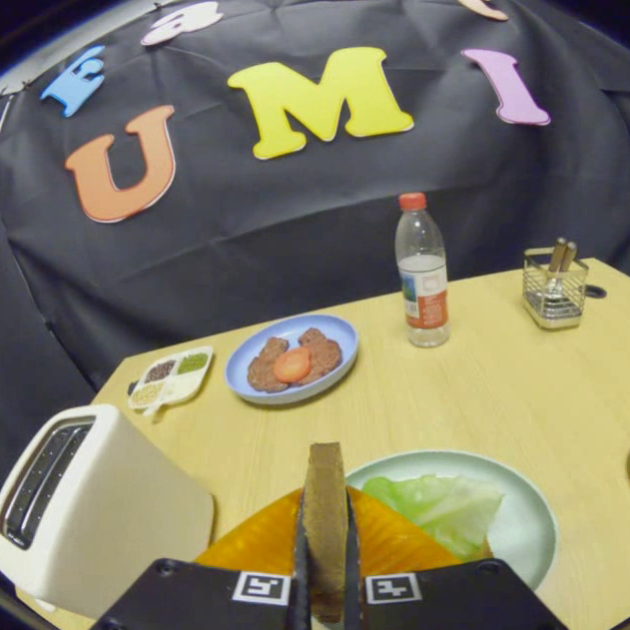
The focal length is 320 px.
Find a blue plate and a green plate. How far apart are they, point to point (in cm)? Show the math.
Blue plate: at (334, 326), depth: about 52.7 cm
Green plate: at (525, 531), depth: about 17.5 cm
Difference across the image: about 25.3 cm
Depth difference = 52.7 - 17.5 = 35.2 cm
Straight-line distance = sqrt(difference across the image^2 + depth difference^2) = sqrt(25.3^2 + 35.2^2) = 43.3 cm
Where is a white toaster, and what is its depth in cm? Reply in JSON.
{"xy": [99, 511], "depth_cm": 13.4}
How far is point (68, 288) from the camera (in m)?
0.64
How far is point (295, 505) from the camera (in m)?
0.12
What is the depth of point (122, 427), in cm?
19.6
